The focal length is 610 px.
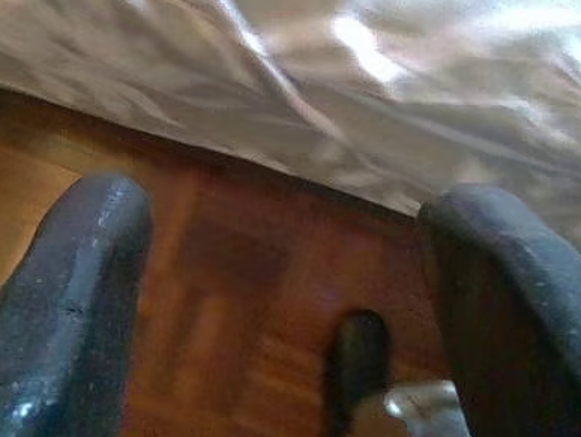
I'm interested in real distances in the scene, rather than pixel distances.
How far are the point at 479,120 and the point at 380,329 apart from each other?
42.3 cm

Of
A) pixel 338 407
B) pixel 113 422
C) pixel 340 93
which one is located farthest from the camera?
pixel 338 407

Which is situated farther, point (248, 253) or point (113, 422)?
point (248, 253)

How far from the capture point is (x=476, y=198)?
3.73 inches

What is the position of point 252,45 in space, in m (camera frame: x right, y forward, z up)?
(-0.021, 0.321, 0.093)

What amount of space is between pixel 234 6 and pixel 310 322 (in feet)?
1.59

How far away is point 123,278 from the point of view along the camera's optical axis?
0.08 meters

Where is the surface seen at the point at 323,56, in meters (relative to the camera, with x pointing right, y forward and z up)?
(0.017, 0.314, 0.084)

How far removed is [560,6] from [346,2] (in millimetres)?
103

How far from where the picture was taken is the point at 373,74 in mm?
319

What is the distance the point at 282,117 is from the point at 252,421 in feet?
1.47

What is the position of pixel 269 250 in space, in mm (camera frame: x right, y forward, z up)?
(-27, 724, -37)

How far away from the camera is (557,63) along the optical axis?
12.06 inches

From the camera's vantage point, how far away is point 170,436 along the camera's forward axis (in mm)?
716

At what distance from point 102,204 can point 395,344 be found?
0.68 meters

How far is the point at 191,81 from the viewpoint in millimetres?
372

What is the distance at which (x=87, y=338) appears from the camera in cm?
6.3

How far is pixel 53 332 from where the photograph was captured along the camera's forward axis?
0.06m

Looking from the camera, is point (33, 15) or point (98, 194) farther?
point (33, 15)

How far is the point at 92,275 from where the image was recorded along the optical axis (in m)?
0.07

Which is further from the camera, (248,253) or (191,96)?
(248,253)

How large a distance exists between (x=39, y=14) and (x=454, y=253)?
314 millimetres

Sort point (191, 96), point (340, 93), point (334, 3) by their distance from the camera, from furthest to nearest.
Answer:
point (191, 96) > point (340, 93) > point (334, 3)
